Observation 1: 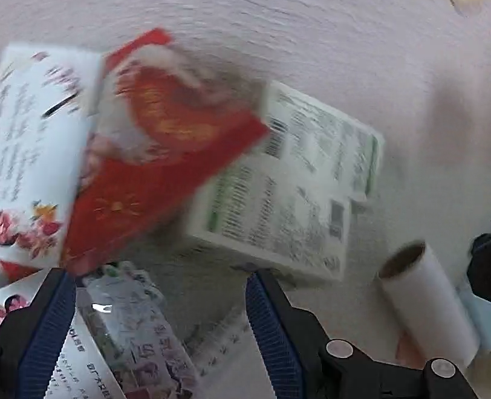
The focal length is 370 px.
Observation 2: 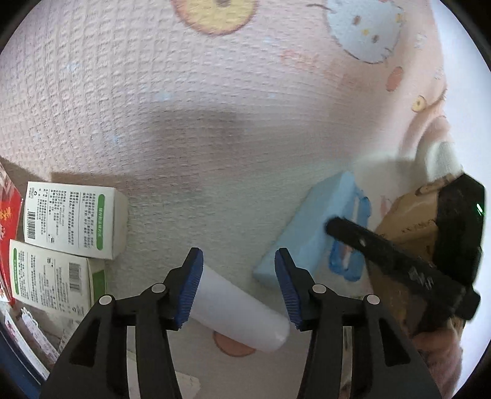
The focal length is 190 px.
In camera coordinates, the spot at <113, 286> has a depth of five inches.
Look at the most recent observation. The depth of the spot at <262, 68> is six inches.
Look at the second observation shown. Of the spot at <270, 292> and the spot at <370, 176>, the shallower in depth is the spot at <270, 292>.
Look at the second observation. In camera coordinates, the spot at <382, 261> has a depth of five inches.
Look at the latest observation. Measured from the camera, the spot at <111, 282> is five inches away.
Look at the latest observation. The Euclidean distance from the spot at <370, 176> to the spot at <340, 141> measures five inches.
